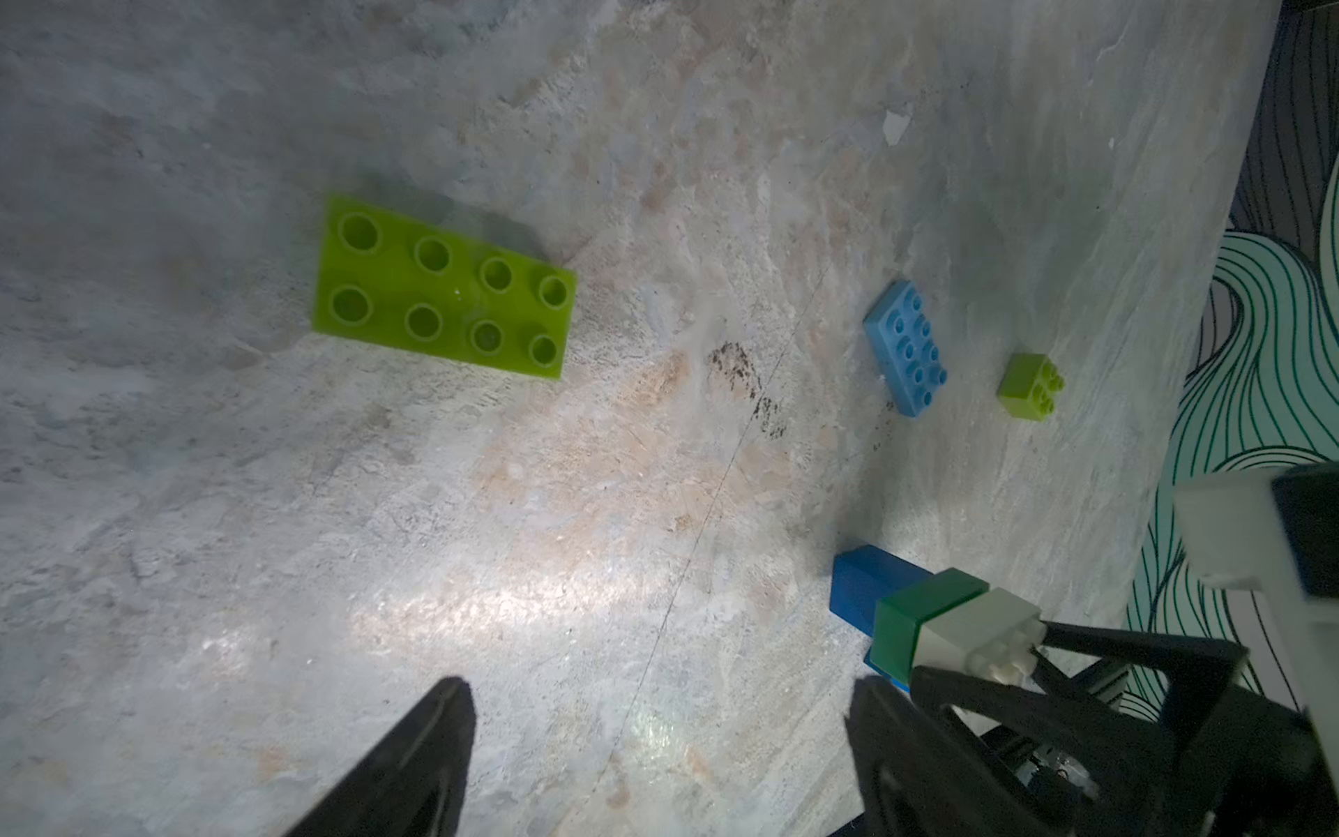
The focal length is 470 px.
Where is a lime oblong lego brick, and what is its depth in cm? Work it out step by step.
Position in the image: (420, 289)
Endpoints: (431, 354), (456, 233)
Span in the image = sqrt((456 - 431)^2 + (354 - 233)^2) = 124 px
Physical span: about 3.1 cm
Depth = focal length * physical span / span in the image = 470 * 3.1 / 124 = 11.8 cm
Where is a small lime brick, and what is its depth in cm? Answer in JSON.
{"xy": [1029, 388], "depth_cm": 30.5}
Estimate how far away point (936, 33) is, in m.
0.230
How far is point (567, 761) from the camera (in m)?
0.198
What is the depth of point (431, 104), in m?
0.134
